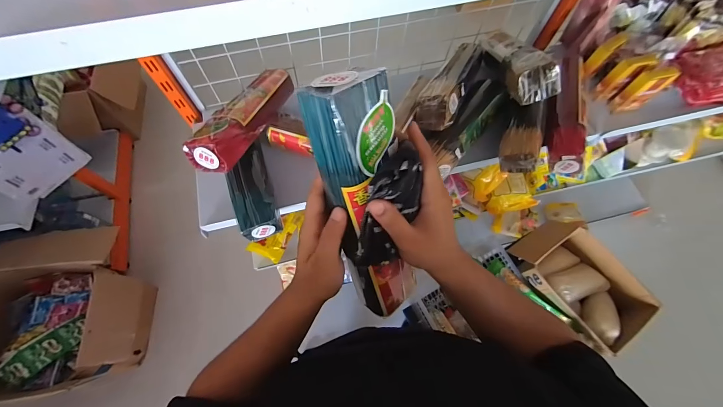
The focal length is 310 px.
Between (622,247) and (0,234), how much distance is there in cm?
285.1

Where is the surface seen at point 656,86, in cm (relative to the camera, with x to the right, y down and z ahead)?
(61.4, -24.3, 64.4)

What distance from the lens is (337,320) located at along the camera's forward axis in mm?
1312

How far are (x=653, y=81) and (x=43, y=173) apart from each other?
1684mm

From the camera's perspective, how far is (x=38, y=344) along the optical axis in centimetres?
107.3

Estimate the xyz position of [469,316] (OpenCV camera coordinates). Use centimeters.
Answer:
(13.0, 13.6, 37.2)

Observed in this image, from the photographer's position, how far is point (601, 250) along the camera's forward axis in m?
0.88

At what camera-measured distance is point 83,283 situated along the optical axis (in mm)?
1243

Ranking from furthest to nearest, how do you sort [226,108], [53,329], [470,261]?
[53,329], [226,108], [470,261]

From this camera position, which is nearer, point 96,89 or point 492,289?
point 492,289

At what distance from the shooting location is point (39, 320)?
45.39 inches

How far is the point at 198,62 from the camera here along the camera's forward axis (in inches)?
23.91

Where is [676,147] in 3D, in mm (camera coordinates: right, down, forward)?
(1011, -178, 993)

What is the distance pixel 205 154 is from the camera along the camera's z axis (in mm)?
479

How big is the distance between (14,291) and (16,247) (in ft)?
0.57

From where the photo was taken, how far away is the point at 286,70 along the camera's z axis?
0.66 metres

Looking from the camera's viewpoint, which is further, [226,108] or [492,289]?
[226,108]

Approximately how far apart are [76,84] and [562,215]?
225.7 centimetres

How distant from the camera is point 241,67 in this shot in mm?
647

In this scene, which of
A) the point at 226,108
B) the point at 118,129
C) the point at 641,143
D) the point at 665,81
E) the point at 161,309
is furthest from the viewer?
the point at 161,309

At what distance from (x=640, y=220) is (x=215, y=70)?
187.6 cm

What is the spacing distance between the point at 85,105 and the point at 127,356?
1.06 m
